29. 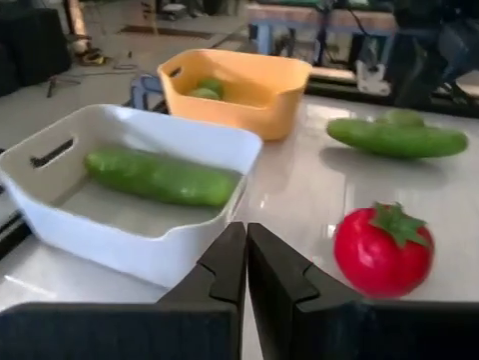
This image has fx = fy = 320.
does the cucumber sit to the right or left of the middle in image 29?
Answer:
right
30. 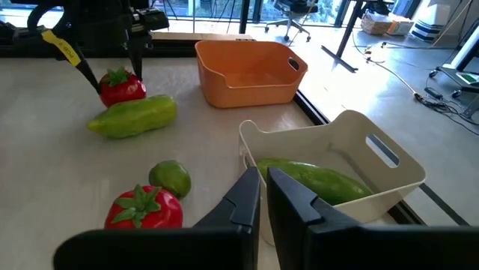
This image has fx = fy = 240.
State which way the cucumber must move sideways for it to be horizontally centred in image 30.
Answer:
right
